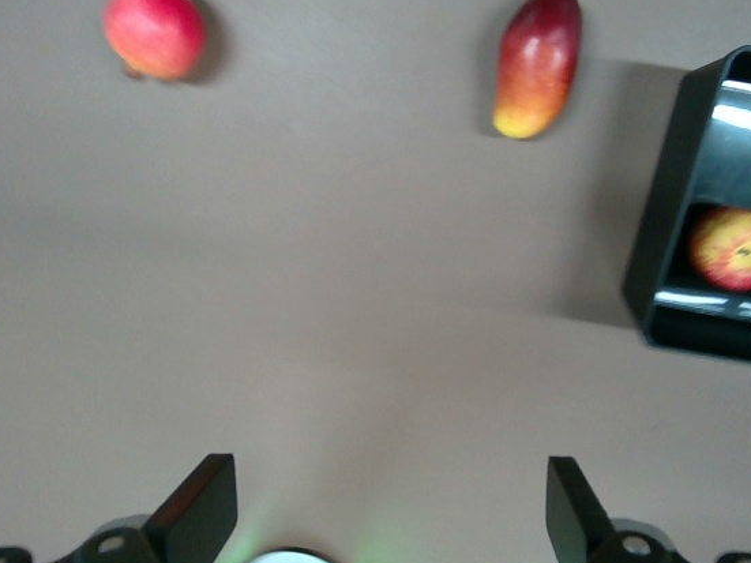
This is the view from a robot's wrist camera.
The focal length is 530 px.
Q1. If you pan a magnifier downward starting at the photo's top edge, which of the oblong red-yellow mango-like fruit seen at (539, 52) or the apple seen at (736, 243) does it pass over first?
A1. the oblong red-yellow mango-like fruit

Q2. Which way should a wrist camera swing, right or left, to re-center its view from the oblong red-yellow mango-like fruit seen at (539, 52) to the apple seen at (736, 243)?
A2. right

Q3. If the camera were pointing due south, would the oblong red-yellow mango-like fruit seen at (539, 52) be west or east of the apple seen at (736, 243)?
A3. east

